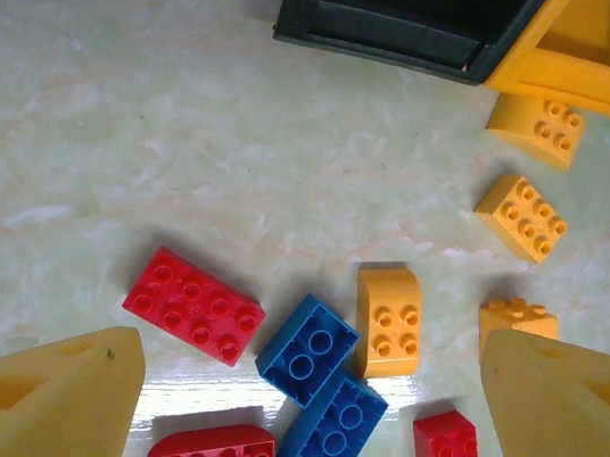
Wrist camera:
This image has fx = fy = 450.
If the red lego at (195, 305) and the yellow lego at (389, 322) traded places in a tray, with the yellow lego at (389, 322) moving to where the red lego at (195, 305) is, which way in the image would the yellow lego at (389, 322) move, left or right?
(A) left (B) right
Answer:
(A)
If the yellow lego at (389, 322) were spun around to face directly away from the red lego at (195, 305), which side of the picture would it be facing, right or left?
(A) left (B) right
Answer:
(B)
